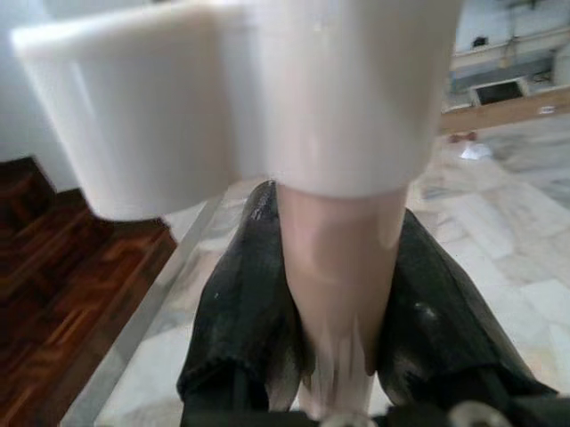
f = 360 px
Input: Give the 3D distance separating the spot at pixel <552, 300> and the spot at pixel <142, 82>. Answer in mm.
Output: 1021
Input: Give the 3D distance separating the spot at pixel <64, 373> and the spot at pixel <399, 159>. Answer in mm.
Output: 1039
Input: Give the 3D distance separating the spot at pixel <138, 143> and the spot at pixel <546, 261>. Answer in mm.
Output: 1096
